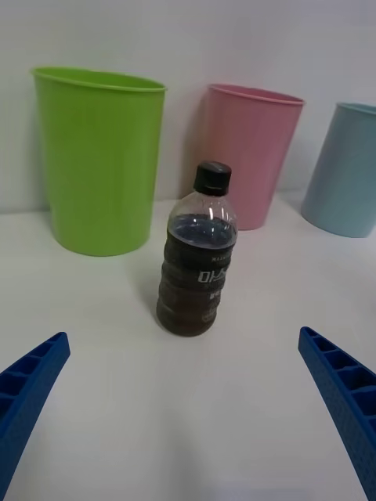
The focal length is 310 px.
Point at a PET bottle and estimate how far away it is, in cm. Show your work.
Position in the image: (197, 264)
Edge pixels: (166, 244), (231, 253)
Size in pixels = √((231 − 166)² + (253 − 244)²) = 66 px
Physical size ≈ 6.3 cm
Distance = focal length × physical size / size in pixels = 310 × 6.3 / 66 = 29.6 cm
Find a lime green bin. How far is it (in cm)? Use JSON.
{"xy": [99, 159], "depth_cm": 36.6}
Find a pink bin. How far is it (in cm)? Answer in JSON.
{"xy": [245, 153], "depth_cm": 48.7}
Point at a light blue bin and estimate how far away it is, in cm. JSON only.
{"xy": [345, 170], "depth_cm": 55.6}
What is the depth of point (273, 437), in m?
0.254
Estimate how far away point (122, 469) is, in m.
0.222
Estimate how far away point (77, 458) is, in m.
0.224
